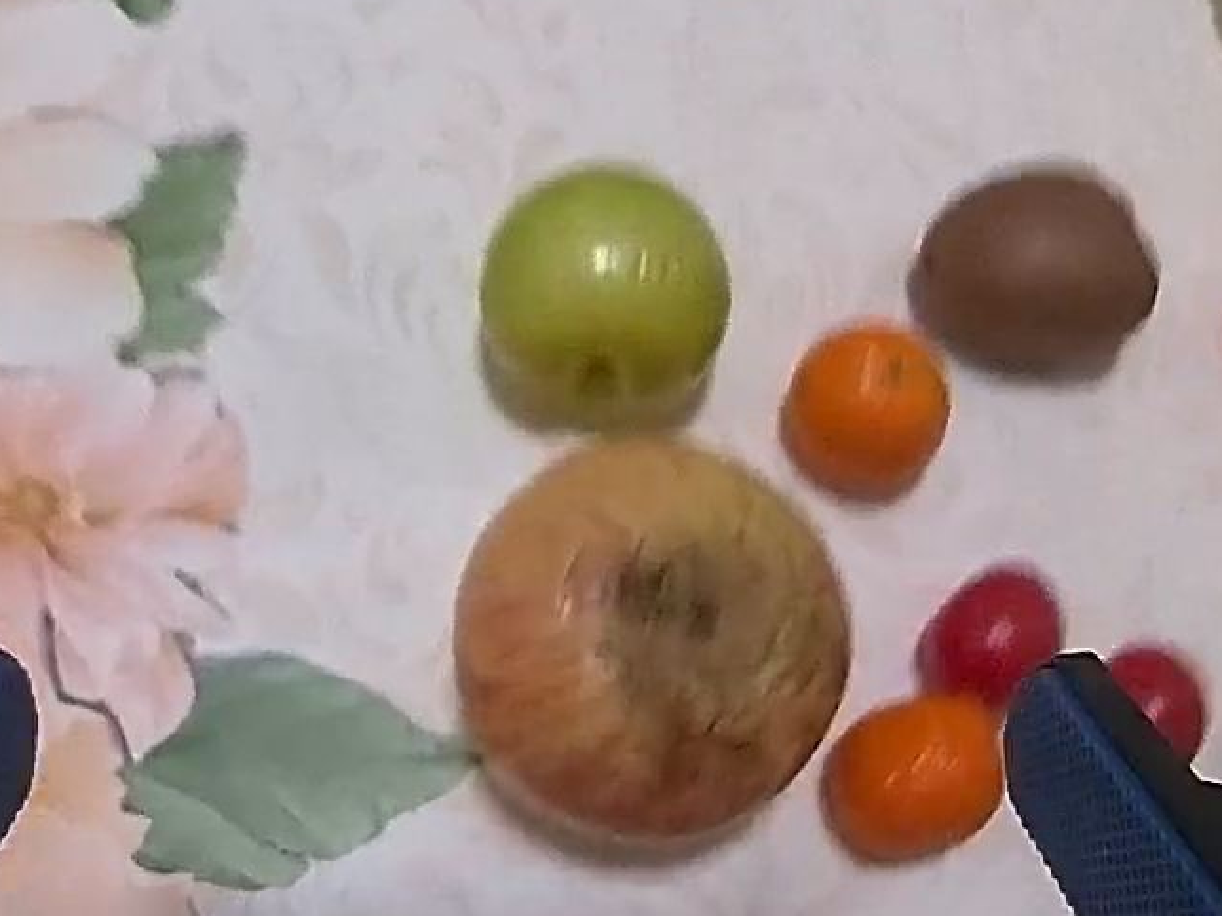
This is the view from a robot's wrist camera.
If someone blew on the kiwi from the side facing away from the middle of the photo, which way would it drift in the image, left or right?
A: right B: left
B: left
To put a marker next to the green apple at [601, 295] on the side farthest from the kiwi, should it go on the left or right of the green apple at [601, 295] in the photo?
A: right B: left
B: left
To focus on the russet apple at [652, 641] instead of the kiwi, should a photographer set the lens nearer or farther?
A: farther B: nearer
B: nearer
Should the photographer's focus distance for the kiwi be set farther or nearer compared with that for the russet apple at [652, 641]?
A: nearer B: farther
B: farther
